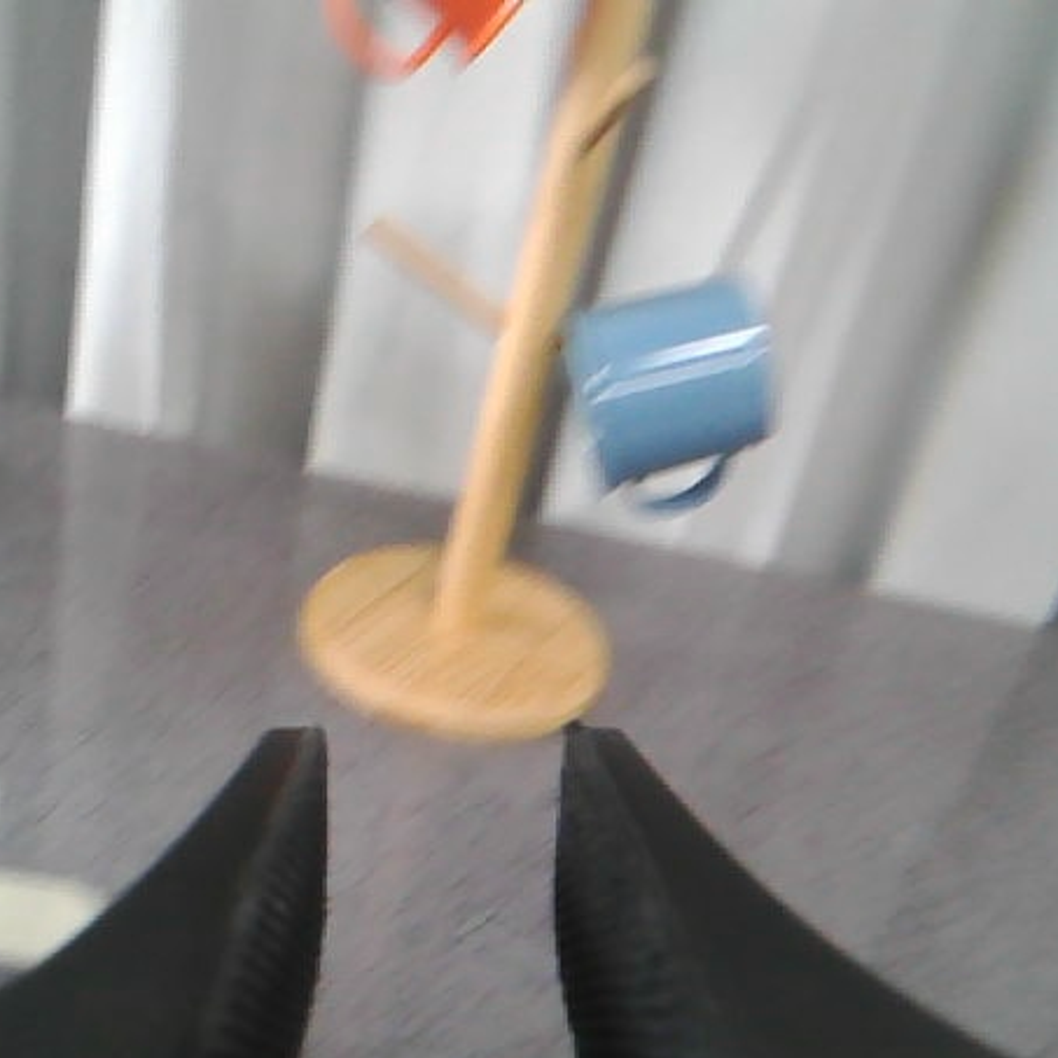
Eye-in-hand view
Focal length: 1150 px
> Could a parallel gripper set to 100 mm close around the cup at (669, 367)? Reply YES or NO.
YES.
> Depth reading at the cup at (669, 367)?
419 mm.
